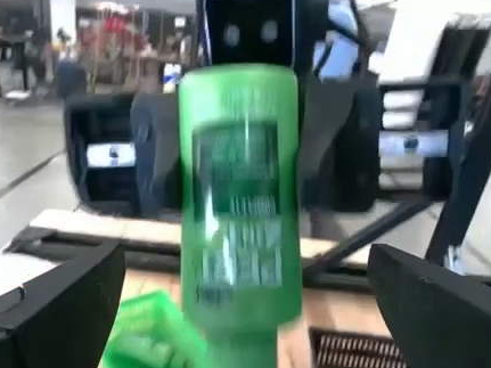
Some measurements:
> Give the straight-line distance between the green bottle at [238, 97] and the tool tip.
Distance is 2.0 in.
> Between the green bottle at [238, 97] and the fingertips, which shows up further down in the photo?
The fingertips are further down in the photo.
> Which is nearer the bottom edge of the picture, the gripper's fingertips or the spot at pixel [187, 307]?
The spot at pixel [187, 307] is nearer the bottom of the picture than the gripper's fingertips.
